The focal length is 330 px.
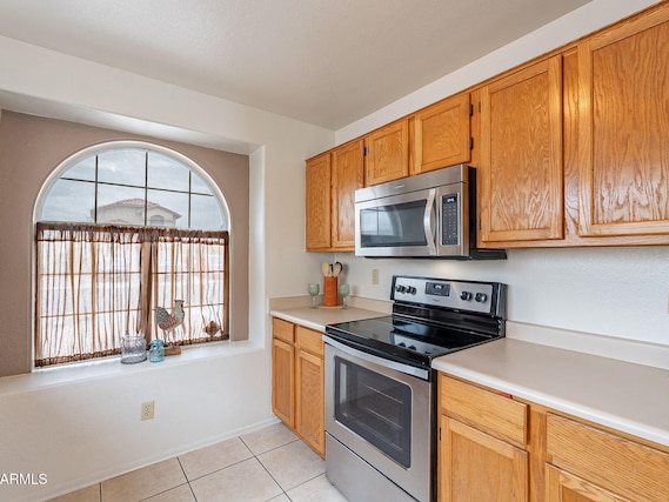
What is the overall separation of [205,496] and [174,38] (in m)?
2.49

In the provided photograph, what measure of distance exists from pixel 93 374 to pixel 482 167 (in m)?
2.50

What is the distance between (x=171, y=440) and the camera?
7.33 feet

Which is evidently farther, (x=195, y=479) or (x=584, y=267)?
(x=195, y=479)

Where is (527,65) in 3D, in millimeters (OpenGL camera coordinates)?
(838, 806, -1441)

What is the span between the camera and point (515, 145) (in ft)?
4.85

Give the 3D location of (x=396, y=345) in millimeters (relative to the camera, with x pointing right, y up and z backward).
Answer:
(293, -442, -1564)

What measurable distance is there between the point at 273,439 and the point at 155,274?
148 cm

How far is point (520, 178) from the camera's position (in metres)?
1.46

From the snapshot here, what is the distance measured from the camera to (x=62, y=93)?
193 cm

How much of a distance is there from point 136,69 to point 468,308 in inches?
97.5

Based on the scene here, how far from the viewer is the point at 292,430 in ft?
8.12

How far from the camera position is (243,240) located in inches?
113

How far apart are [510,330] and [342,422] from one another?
3.41ft

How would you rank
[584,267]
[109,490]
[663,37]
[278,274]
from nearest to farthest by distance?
[663,37]
[584,267]
[109,490]
[278,274]

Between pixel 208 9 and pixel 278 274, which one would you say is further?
pixel 278 274

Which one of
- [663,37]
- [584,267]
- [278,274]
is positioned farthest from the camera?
[278,274]

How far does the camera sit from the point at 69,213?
2.23 metres

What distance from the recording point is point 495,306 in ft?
5.76

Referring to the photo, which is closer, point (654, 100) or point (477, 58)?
point (654, 100)

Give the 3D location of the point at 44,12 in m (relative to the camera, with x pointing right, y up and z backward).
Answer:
(-1.37, 1.13, -1.60)

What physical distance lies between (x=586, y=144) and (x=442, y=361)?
1.01m

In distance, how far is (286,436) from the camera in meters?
2.48
